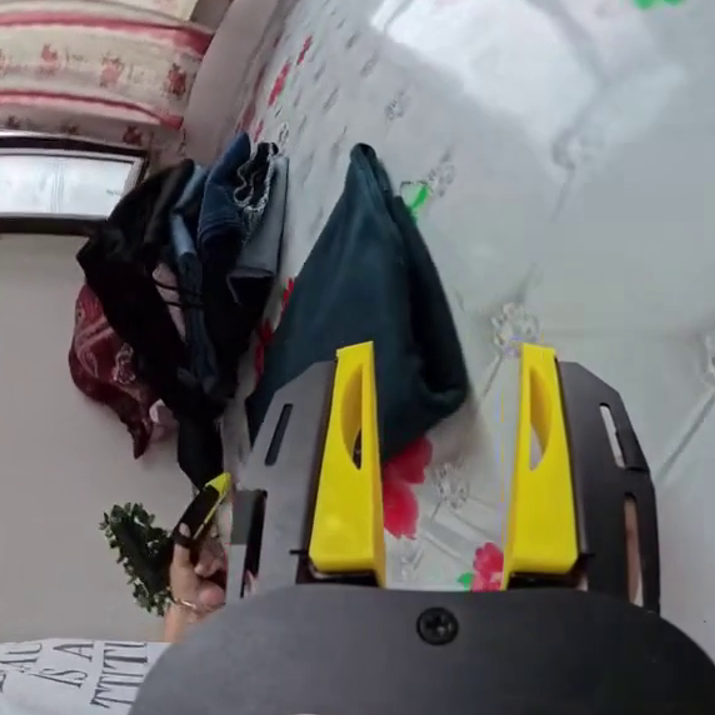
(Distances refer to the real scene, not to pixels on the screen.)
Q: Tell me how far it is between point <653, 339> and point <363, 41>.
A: Around 588 mm, point to point.
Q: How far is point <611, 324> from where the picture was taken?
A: It's roughly 144 mm from the lens.
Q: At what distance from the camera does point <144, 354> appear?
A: Looks like 657 mm.
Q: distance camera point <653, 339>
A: 125 mm.
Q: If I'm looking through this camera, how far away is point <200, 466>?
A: Point <200, 466> sits about 1134 mm away.
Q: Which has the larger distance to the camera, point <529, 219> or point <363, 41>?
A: The more distant is point <363, 41>.
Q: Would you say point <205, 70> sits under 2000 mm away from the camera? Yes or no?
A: yes
